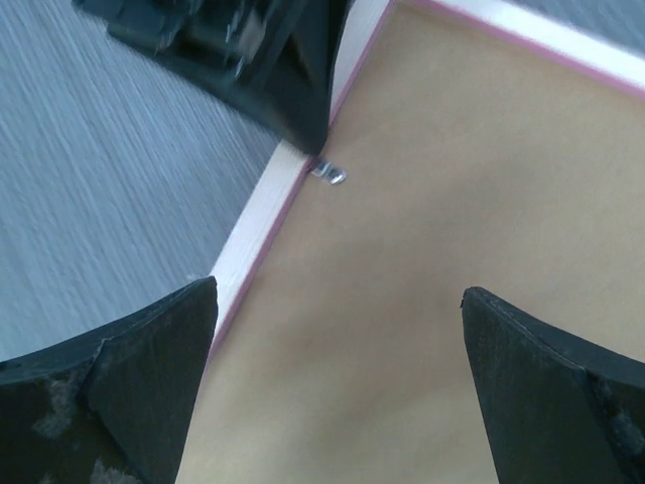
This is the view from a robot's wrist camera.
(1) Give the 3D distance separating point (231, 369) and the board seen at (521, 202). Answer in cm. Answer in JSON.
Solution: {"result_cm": 15.8}
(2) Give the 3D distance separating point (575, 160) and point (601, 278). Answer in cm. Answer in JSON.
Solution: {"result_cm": 5.9}
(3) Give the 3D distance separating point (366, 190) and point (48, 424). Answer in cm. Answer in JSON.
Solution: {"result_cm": 16.4}
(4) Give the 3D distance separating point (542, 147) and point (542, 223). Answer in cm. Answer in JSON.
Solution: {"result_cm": 3.9}
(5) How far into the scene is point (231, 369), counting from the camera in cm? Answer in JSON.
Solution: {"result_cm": 20.1}
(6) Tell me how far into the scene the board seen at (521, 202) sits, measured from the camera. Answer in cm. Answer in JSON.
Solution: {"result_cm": 20.5}
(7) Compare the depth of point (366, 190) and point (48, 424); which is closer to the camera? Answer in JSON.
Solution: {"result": "point (48, 424)"}
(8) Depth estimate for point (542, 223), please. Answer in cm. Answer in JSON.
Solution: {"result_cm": 20.2}
